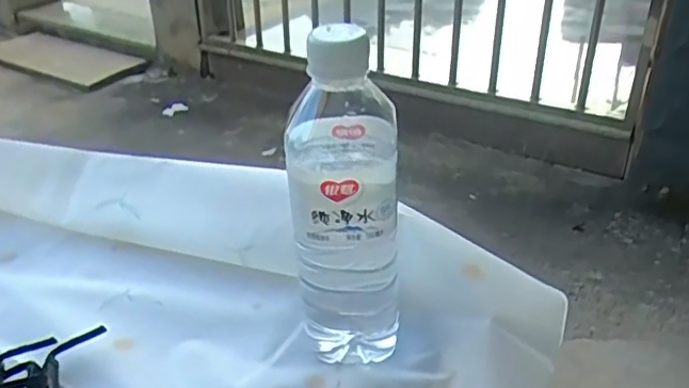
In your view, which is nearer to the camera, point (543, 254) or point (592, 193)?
point (543, 254)

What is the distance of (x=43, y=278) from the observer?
0.494 meters

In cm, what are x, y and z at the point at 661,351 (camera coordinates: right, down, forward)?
(55.8, 27.7, 112.7)

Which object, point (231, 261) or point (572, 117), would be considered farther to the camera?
point (572, 117)

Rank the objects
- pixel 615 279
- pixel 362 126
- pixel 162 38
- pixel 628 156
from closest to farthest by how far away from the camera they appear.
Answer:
pixel 362 126
pixel 615 279
pixel 628 156
pixel 162 38

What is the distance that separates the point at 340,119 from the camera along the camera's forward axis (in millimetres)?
381

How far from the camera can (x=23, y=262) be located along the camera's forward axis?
523mm

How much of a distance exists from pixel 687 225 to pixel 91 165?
1296mm

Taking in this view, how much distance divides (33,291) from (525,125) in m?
1.490

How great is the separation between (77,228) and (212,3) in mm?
1907

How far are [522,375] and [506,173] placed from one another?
4.559 ft

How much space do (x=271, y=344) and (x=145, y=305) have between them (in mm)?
102

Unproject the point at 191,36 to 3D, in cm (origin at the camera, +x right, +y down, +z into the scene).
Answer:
(-56.1, -57.6, 234.8)

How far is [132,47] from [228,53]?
0.475 metres

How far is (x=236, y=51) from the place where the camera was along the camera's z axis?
228.2 cm

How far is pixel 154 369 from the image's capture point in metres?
0.415

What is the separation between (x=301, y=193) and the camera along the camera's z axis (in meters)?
0.344

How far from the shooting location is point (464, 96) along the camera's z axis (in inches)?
73.70

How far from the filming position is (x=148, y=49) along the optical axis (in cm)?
242.8

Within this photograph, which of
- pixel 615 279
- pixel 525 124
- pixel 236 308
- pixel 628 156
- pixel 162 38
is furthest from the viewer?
pixel 162 38

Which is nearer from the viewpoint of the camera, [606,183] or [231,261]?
[231,261]

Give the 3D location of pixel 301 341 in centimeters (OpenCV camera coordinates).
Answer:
(-2.9, 9.8, 42.5)

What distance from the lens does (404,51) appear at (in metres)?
2.112
